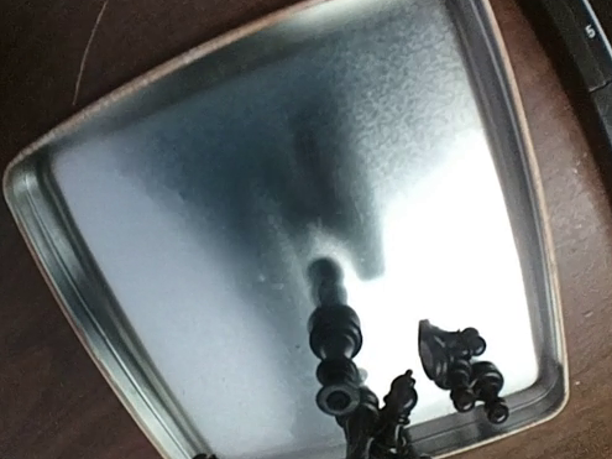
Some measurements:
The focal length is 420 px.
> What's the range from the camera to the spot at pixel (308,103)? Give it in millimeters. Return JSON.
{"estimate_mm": 125}
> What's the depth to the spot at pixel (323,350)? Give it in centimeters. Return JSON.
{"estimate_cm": 13.2}
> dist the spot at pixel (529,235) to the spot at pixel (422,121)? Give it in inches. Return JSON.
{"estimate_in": 2.1}
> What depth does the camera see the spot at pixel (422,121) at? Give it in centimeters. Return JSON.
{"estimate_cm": 12.3}
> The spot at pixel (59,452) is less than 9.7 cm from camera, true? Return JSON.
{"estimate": false}
